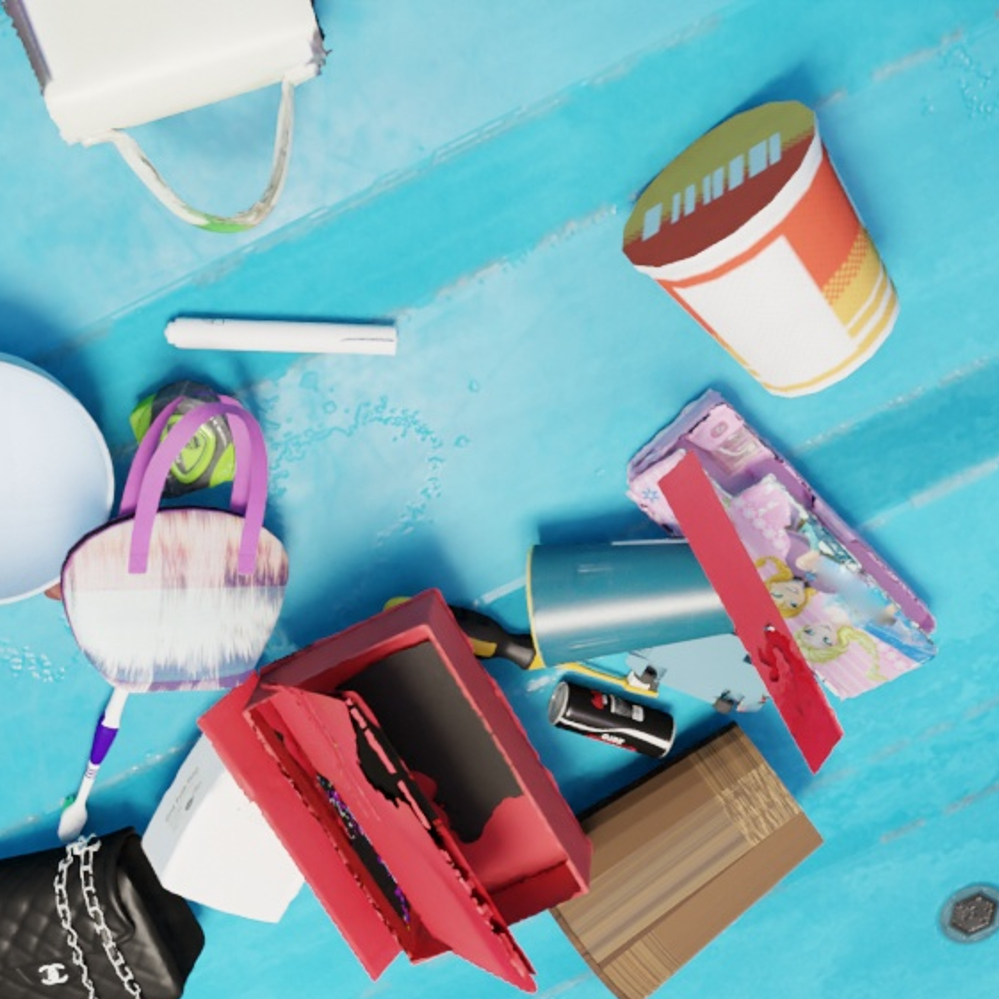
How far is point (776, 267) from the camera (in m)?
0.86
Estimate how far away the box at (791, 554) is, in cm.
103.3
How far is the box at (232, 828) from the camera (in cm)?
106.4
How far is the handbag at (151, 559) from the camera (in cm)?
93.8
